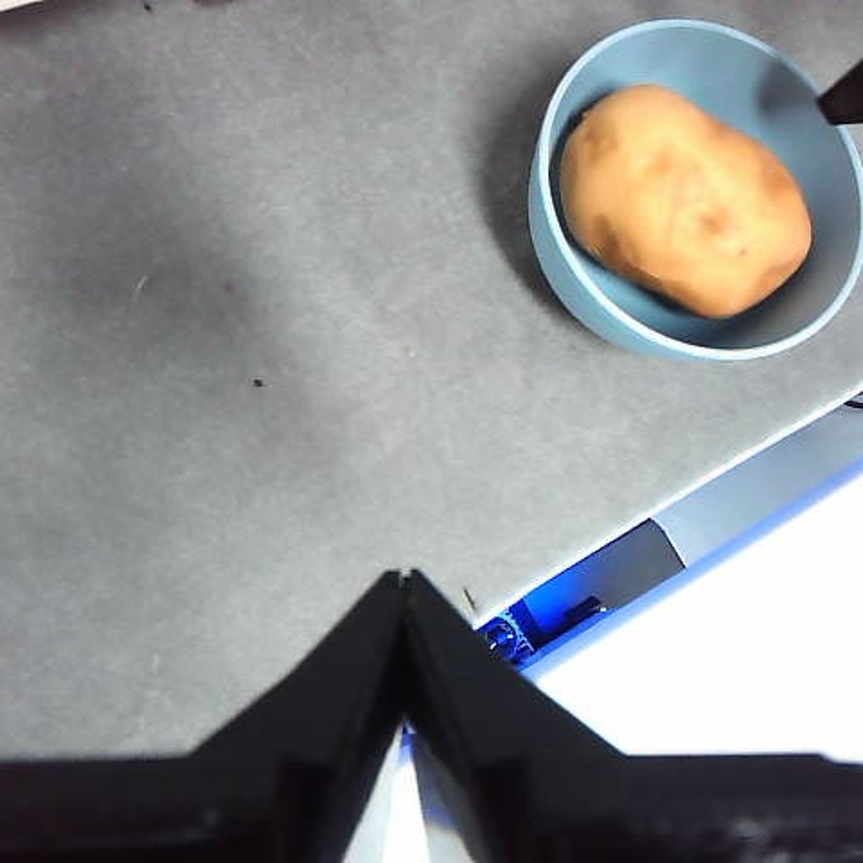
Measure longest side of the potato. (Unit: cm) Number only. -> 8.7
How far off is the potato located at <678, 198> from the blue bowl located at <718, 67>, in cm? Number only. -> 6.4
